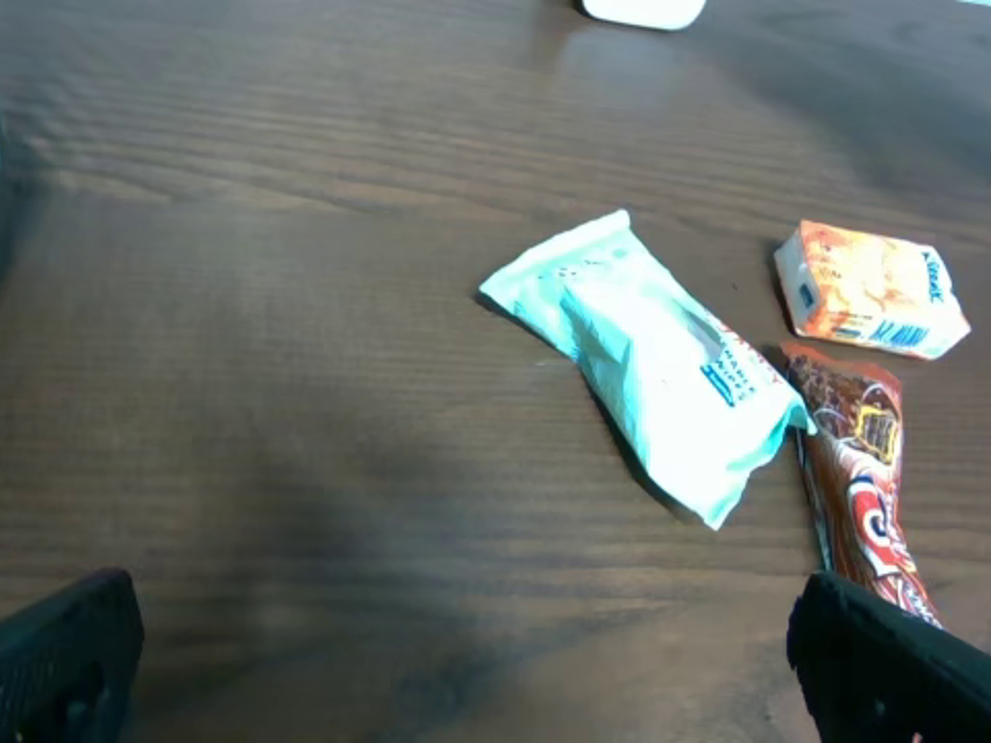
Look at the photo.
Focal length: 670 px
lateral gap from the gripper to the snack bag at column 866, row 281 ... Right 18.0cm
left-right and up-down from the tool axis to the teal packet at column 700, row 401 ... Right 8.3cm and down 3.7cm
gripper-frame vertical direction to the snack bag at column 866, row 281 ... Down
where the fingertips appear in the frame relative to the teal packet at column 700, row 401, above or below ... Below
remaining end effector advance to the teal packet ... 13.1cm
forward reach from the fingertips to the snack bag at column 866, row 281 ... 21.2cm
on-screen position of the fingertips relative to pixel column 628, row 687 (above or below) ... Above
